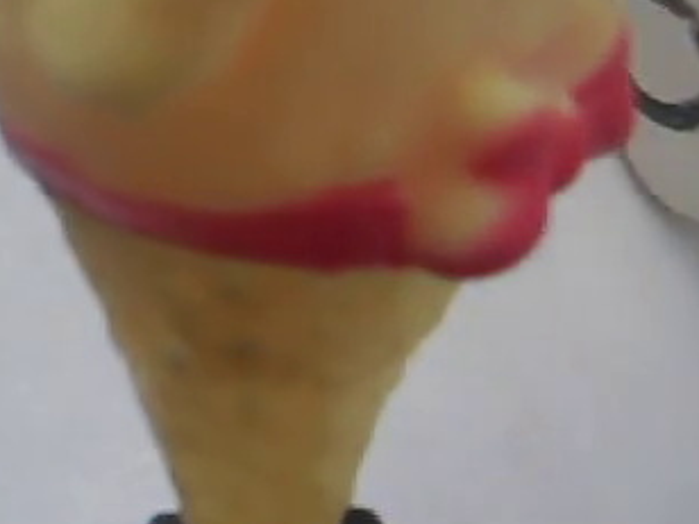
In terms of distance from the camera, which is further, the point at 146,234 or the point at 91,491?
the point at 91,491

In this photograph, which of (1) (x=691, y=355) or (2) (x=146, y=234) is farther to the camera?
(1) (x=691, y=355)

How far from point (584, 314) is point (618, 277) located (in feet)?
0.07

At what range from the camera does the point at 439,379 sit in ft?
1.40

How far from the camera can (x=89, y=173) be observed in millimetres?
70

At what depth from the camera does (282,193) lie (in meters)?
0.07

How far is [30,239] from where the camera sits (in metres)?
0.38

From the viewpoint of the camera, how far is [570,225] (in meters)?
0.45

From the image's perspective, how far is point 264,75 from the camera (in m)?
0.07

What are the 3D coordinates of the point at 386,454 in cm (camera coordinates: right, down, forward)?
(1.4, 7.2, 41.8)

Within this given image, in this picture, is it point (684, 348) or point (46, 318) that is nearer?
point (46, 318)

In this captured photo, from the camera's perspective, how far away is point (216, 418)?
88 mm

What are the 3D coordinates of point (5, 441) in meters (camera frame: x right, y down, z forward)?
(-0.117, 0.061, 0.371)

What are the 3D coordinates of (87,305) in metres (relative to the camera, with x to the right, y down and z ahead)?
(-0.091, 0.015, 0.384)

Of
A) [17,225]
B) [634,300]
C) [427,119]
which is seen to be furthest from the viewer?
[634,300]

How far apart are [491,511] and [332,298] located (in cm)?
36.6

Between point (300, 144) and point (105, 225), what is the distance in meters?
0.01

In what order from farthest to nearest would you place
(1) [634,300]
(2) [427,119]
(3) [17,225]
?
(1) [634,300] > (3) [17,225] > (2) [427,119]

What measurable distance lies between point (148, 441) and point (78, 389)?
3.1cm

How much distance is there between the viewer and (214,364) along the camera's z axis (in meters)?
0.08

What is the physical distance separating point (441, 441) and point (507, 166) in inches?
14.13

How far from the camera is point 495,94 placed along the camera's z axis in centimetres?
7.3
